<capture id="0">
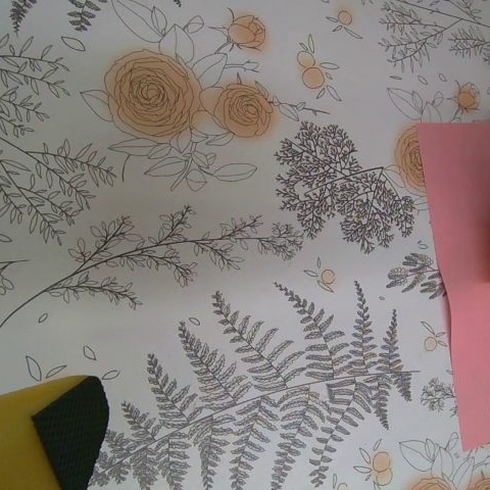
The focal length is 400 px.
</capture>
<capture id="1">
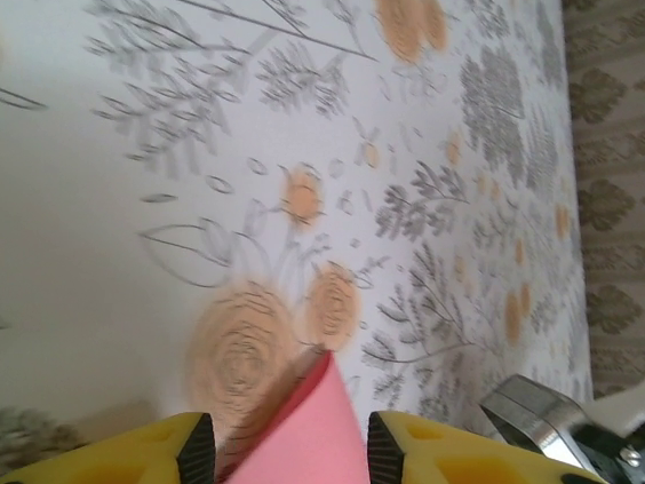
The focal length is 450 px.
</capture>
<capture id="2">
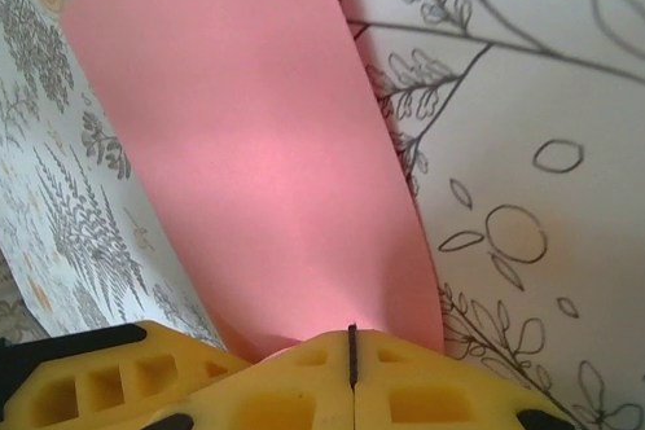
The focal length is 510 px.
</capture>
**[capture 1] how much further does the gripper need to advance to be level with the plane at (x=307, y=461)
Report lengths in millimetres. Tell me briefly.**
20 millimetres or so.

